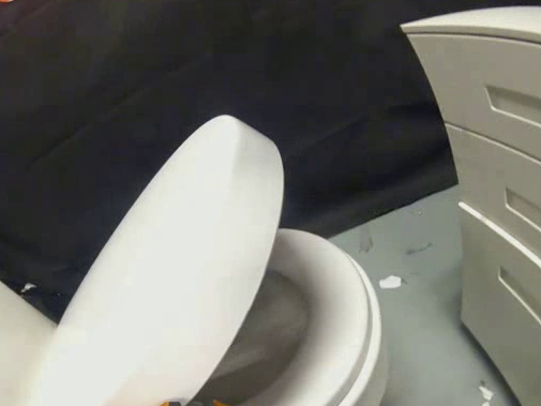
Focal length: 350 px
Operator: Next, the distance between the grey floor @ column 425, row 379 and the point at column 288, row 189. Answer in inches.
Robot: roughly 32.1 inches
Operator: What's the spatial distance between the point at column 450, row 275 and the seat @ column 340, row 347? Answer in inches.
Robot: roughly 28.9 inches
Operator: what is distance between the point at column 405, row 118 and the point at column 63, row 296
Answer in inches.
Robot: roughly 63.6 inches
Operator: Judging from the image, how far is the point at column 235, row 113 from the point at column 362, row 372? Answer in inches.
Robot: roughly 36.0 inches
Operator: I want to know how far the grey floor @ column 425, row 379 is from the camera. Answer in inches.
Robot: roughly 24.3 inches
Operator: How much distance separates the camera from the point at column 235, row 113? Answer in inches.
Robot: roughly 40.2 inches
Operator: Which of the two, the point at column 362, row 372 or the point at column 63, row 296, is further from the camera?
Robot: the point at column 63, row 296
